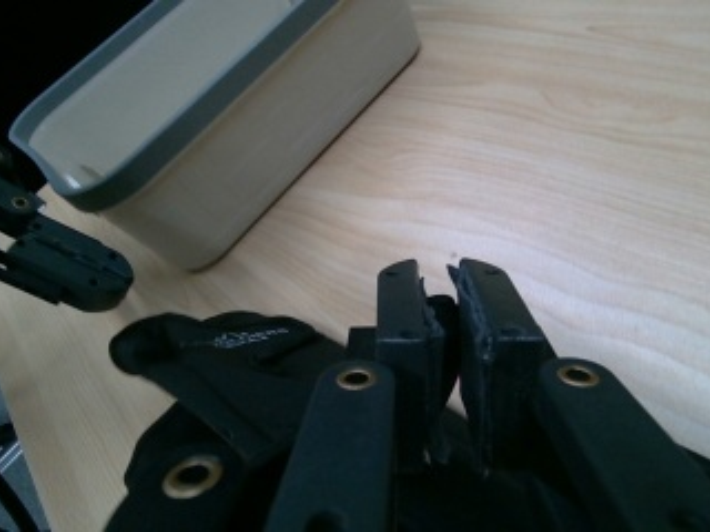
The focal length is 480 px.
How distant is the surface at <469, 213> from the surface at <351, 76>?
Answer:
13.7 cm
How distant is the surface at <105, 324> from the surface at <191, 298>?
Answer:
7.1 cm
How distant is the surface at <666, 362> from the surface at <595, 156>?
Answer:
11.5 cm
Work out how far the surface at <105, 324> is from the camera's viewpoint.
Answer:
33.9 cm
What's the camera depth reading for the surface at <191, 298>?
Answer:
31.5 cm
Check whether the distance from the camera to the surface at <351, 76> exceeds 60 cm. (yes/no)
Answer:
No
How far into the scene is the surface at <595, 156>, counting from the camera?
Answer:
23.9 cm
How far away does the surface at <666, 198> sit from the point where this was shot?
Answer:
20.9 cm
